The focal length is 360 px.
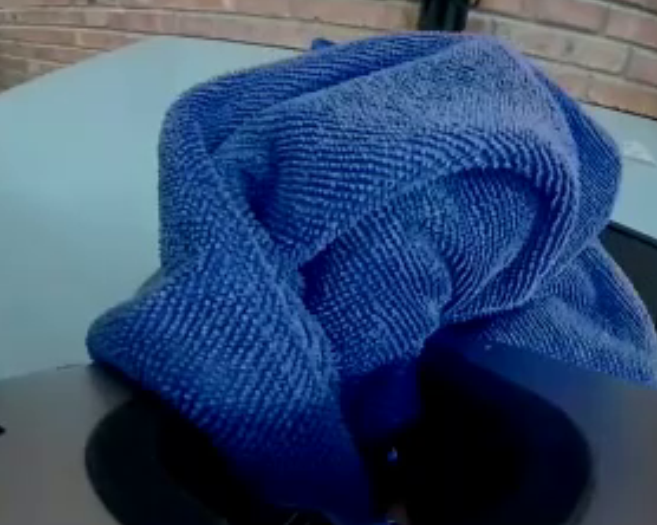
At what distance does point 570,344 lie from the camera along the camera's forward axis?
0.281 feet

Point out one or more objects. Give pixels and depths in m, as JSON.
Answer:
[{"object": "bunched blue terry cloth", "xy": [372, 228], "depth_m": 0.071}]

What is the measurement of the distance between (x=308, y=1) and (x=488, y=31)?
32.9 centimetres

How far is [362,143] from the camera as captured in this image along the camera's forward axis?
0.064 m

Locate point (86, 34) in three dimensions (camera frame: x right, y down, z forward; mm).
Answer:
(-707, -583, 760)

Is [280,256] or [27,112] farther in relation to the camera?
[27,112]

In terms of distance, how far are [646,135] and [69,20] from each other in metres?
1.395

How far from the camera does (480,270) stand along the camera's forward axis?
79mm

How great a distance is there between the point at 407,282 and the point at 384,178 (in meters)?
0.023

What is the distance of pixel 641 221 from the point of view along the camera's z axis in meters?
0.273

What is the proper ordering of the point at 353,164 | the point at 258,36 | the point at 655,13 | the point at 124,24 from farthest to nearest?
the point at 124,24 → the point at 258,36 → the point at 655,13 → the point at 353,164

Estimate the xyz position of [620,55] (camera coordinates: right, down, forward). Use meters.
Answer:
(0.477, -0.297, 0.401)

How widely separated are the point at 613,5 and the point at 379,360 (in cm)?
63.9

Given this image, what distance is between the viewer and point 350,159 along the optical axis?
65 millimetres

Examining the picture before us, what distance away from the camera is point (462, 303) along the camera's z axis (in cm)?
8.4

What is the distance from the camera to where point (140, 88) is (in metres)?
0.453

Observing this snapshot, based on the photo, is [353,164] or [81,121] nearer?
[353,164]

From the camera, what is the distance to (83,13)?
2.339 ft
